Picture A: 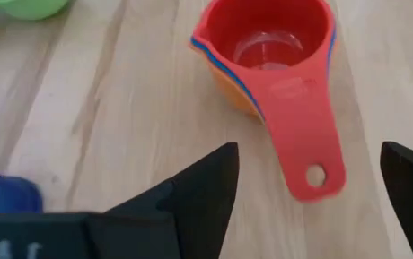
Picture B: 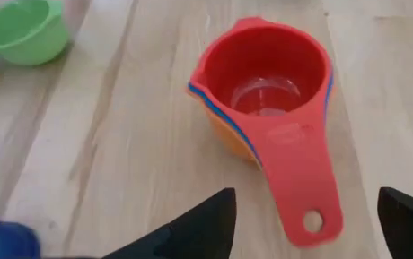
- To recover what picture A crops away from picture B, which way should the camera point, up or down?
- up
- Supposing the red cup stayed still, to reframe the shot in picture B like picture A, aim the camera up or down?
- down
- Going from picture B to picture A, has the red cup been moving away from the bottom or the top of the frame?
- the bottom
